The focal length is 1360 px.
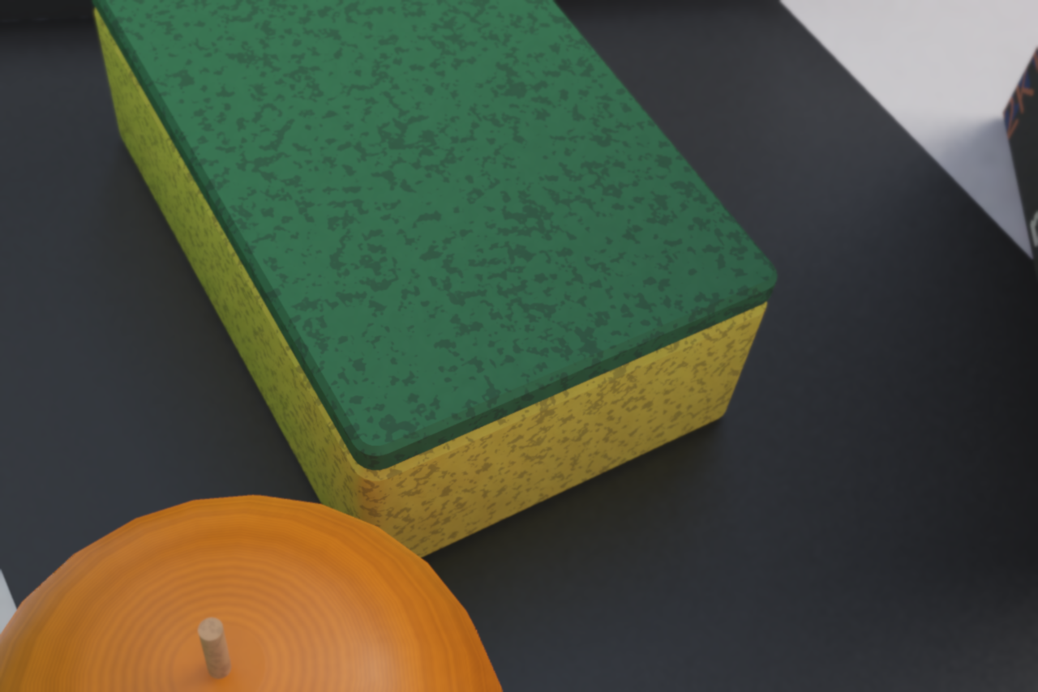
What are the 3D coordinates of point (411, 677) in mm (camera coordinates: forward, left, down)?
(153, 12, 37)

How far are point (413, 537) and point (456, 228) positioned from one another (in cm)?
4.9

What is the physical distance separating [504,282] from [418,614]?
2.52 inches

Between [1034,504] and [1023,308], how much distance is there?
4.5 centimetres

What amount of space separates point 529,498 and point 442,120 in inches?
2.56

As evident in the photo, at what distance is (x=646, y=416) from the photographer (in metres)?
0.226

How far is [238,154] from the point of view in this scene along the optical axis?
8.59 inches

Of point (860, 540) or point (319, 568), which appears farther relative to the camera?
point (860, 540)

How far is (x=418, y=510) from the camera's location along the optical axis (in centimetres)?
20.8

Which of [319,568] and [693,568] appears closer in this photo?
[319,568]

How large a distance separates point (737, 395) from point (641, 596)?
1.80 inches

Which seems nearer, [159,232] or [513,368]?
[513,368]

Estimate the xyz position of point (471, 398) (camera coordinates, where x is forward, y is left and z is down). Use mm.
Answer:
(195, 7, 8)

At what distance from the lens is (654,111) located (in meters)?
0.291

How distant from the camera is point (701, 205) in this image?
0.724ft

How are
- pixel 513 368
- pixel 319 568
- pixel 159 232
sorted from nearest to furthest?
pixel 319 568 → pixel 513 368 → pixel 159 232

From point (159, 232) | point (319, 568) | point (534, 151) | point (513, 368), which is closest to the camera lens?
point (319, 568)

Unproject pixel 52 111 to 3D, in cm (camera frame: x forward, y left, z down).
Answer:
(27.5, 9.5, -4.8)

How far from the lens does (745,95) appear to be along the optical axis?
29.6cm

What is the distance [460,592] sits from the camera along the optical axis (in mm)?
222

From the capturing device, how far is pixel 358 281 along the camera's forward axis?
0.205 m

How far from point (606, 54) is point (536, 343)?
118mm

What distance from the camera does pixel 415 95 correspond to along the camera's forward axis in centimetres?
23.0
